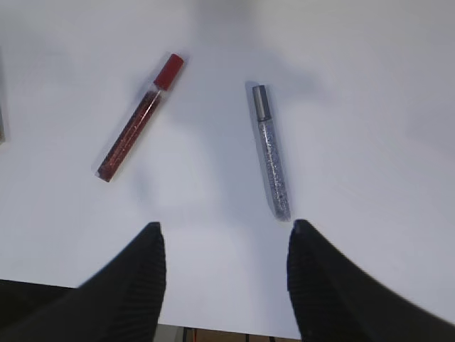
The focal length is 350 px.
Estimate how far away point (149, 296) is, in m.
0.097
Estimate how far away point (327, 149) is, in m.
0.338
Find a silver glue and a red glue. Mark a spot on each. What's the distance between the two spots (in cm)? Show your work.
Silver glue: at (271, 152), depth ≈ 32.4 cm
Red glue: at (139, 128), depth ≈ 31.5 cm
Offset in the image plane ≈ 12.2 cm
Depth offset = 32.4 - 31.5 = 0.9 cm
Straight-line distance = sqrt(offset in the image plane^2 + depth offset^2) = sqrt(12.2^2 + 0.9^2) = 12.2 cm
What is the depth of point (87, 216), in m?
0.324
